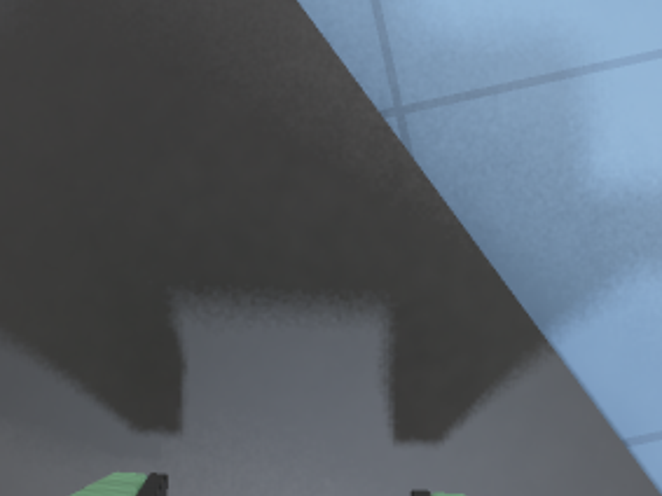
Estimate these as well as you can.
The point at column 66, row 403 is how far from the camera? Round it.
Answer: 17 cm.
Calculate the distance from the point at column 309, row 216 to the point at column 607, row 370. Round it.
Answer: 5 cm.
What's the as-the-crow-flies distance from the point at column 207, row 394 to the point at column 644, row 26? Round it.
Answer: 8 cm.
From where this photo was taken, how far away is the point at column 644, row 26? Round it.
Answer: 16 cm.
